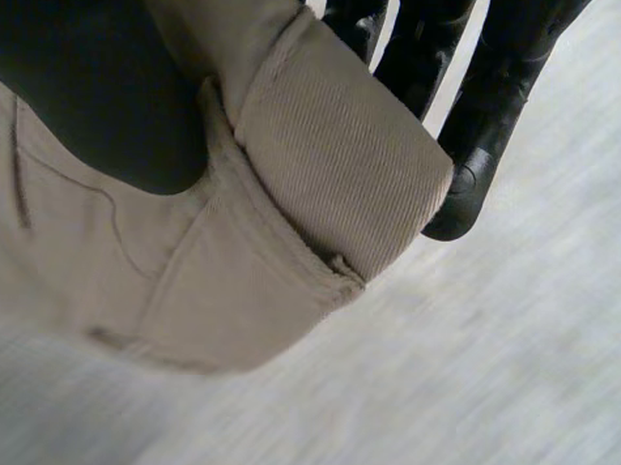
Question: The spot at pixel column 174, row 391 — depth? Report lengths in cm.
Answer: Close to 53 cm.

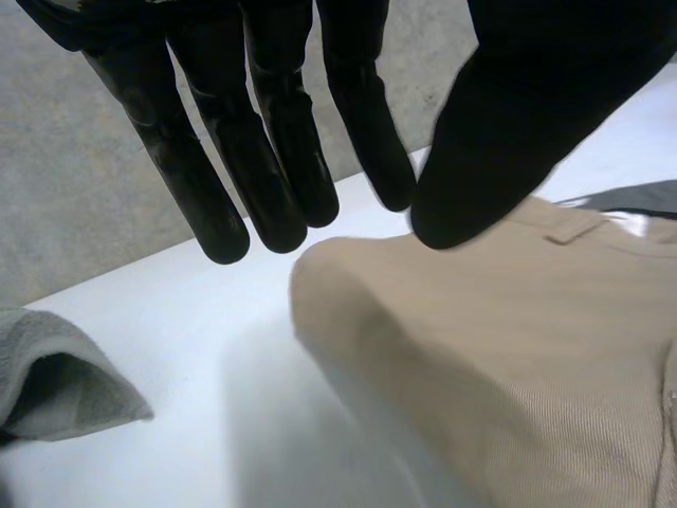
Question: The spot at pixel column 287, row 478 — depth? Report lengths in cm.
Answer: Close to 21 cm.

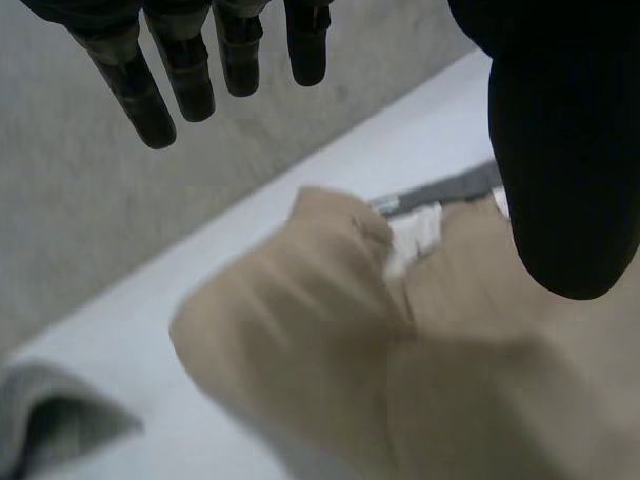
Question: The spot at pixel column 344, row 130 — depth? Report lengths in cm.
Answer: Close to 77 cm.

